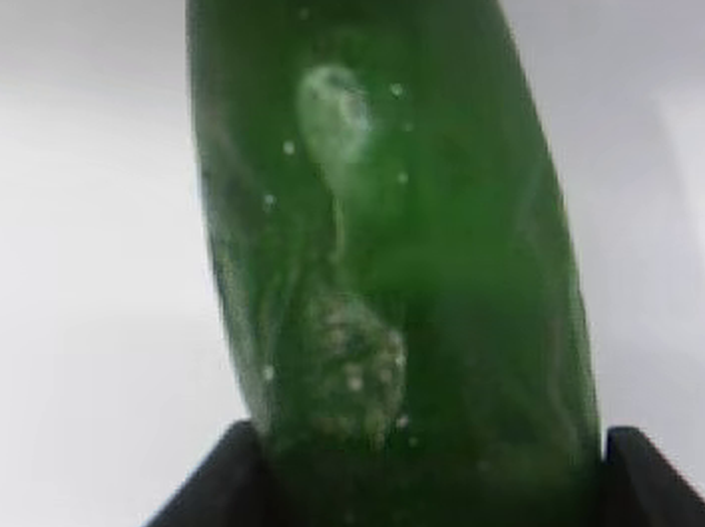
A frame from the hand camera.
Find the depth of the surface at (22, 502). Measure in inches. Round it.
Approx. 6 in.
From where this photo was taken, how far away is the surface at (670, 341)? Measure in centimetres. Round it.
Approx. 16 cm.
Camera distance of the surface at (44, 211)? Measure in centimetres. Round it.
Approx. 14 cm.
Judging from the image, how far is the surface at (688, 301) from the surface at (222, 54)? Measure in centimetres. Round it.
Approx. 10 cm.
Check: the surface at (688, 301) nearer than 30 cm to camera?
Yes.
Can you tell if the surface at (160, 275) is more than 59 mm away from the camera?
Yes.
